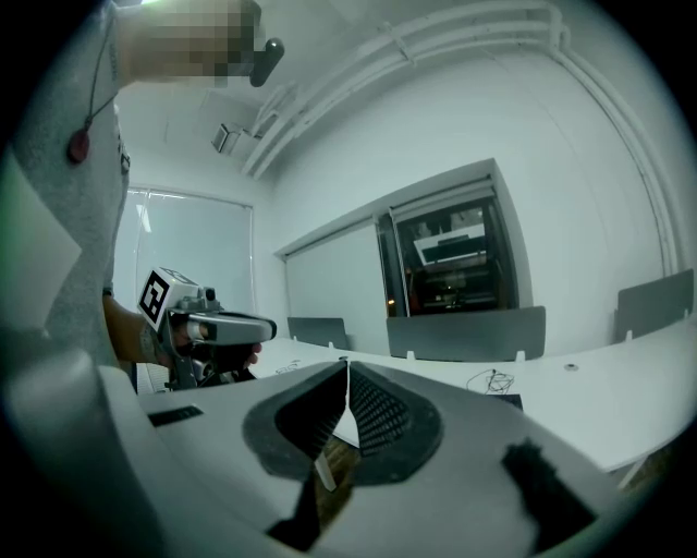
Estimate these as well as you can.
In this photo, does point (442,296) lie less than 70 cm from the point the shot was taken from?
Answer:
No
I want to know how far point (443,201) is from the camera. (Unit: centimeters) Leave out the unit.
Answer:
94.3
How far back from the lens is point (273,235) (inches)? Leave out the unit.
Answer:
72.9
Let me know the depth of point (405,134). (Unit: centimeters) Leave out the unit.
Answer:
87.8
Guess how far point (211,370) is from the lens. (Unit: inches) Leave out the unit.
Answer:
6.7
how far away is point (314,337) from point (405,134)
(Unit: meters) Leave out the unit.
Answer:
1.713
